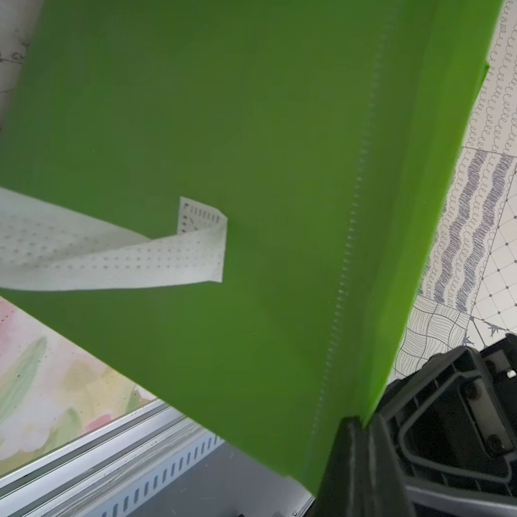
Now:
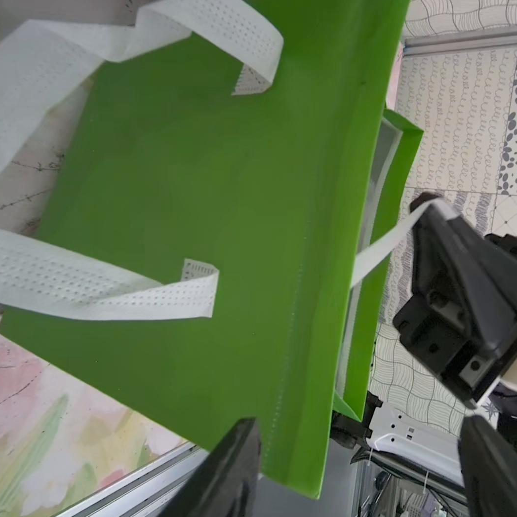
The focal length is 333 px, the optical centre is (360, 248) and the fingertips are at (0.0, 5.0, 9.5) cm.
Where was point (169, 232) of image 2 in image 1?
[162, 155]
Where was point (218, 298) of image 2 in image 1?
[228, 256]
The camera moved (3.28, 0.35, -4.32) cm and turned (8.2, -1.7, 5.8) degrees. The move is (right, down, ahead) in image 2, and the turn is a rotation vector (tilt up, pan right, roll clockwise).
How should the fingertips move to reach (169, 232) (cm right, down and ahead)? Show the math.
Match in image 1: (162, 155)
Lens distortion: small
Corrected for the turn = (162, 155) rotated by (-8.2, 1.7, -5.8) degrees = (174, 225)
Parallax in y = 225 - 232 = -7 px, too small to triangulate
Estimated depth: about 19.2 cm
Right of the camera = (x - centre x) * depth / focal length = (169 - 360) * 19.2 / 333 = -11.0 cm
Down from the camera = (y - centre y) * depth / focal length = (232 - 248) * 19.2 / 333 = -0.9 cm
From the fingertips = (right, down, depth) - fingertips = (-11.0, -0.9, 19.2) - (0.0, 5.0, 9.5) = (-11.0, -5.9, 9.7) cm
Is that point where the fingertips would close? no
